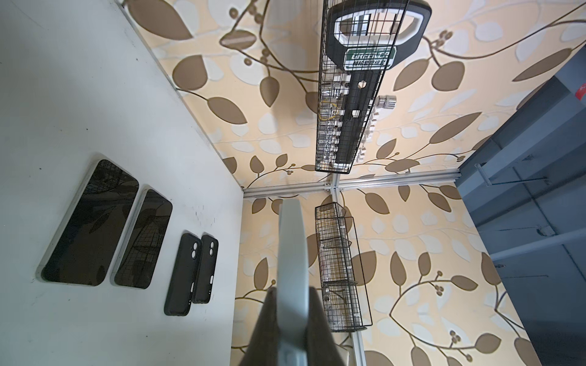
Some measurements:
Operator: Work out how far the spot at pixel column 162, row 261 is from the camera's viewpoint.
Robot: 385 millimetres.
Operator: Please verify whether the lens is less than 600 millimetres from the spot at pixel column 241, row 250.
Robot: No.
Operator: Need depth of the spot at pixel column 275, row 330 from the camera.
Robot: 68 millimetres.
